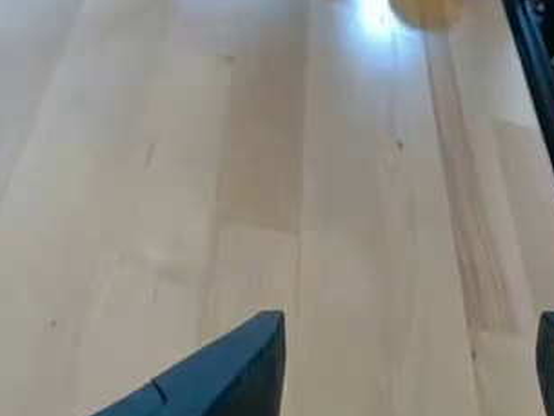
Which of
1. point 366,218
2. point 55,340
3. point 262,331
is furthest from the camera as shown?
point 366,218

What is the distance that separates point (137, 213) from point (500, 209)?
223mm

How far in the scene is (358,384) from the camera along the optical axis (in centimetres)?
27.1

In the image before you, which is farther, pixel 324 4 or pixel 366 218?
pixel 324 4

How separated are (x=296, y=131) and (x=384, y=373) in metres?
0.156

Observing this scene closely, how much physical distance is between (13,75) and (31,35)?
0.034 m

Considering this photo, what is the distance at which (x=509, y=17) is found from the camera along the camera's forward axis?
1.733ft

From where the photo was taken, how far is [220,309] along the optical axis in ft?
0.911

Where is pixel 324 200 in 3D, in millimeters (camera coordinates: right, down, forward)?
(28, -4, 333)

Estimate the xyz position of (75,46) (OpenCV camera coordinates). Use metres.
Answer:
(-0.113, -0.091, 0.357)

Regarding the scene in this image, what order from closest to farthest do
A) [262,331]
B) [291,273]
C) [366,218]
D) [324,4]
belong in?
1. [262,331]
2. [291,273]
3. [366,218]
4. [324,4]

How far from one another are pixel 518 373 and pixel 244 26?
280 mm

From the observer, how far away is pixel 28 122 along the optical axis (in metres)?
0.316

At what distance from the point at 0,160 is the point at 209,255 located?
0.108 meters

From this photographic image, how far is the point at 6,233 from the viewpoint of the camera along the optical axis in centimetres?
27.7

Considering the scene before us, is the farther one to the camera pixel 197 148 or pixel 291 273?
pixel 197 148

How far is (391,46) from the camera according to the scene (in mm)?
441

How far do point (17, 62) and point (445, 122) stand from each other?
265 millimetres

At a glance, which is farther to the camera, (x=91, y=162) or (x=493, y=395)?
(x=91, y=162)

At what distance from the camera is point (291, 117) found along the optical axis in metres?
0.367

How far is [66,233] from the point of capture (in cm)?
28.4

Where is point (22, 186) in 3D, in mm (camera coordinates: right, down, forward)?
(-117, -10, 293)

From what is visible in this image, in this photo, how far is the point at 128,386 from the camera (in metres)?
0.248
